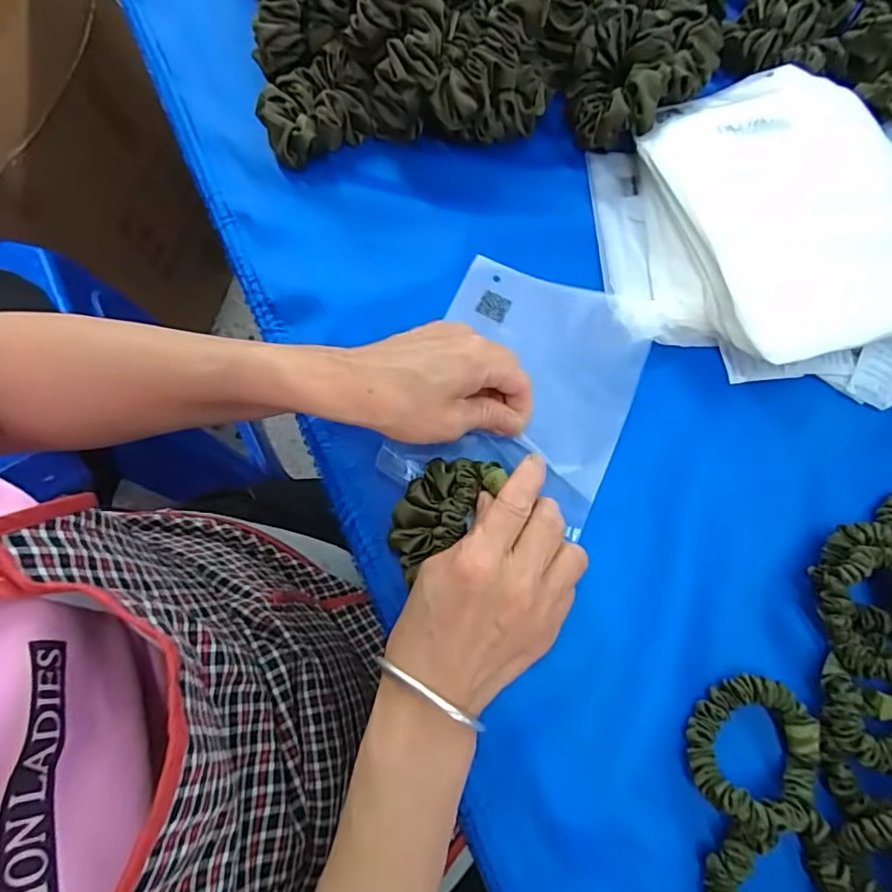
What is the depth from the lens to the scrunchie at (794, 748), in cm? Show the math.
Edge pixels: (752, 674), (752, 835)
True size across the line of sight ≈ 8.2 cm
Size in pixels = 835 - 674 = 161 px
Focal length ≈ 550 px
Depth = focal length · true size / size in pixels = 550 · 8.2 / 161 = 28.0 cm
